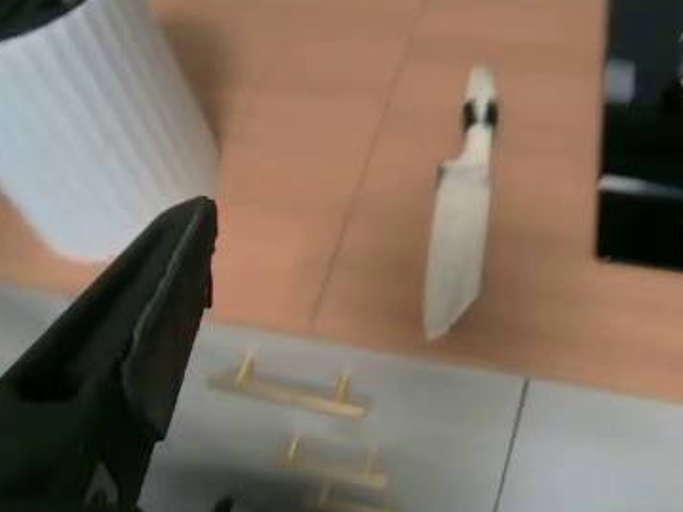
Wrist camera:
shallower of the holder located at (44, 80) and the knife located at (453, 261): The holder.
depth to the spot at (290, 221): 50.2 cm.
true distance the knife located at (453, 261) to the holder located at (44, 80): 28.2 cm.
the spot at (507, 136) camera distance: 51.9 cm.
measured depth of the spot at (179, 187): 50.3 cm.
